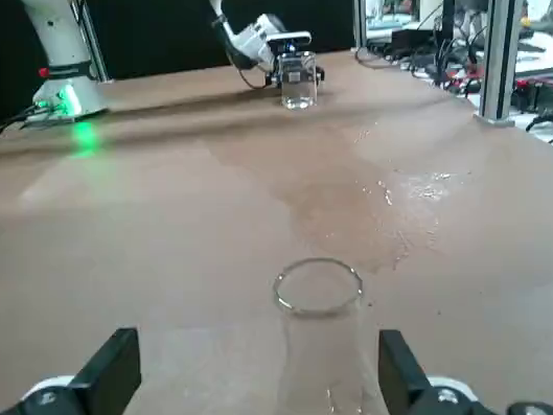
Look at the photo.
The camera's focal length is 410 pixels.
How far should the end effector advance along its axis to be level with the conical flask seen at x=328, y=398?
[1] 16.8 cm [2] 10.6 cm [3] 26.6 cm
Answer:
[2] 10.6 cm
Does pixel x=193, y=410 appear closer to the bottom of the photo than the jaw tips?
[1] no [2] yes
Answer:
[2] yes
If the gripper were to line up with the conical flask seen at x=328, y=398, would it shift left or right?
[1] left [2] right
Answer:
[2] right
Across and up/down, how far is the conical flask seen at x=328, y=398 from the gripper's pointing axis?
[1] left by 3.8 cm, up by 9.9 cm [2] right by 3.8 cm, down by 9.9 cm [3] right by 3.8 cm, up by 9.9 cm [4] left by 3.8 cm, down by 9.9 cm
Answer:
[2] right by 3.8 cm, down by 9.9 cm
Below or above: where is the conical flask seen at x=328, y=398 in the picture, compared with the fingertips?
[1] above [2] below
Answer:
[2] below
